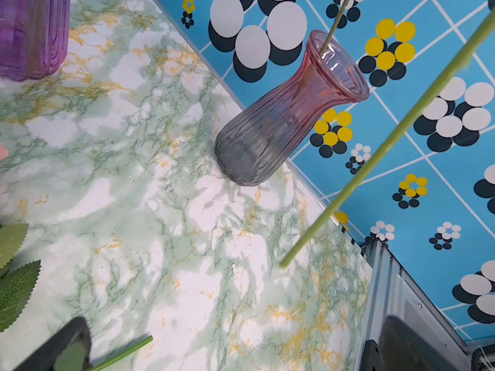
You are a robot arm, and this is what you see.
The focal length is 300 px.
left shift needed to align gripper with the pink-grey vase at pixel (260, 137)?
Nope.
gripper pushed 30 inches where it points... still short of the pink-grey vase at pixel (260, 137)?
Nope.
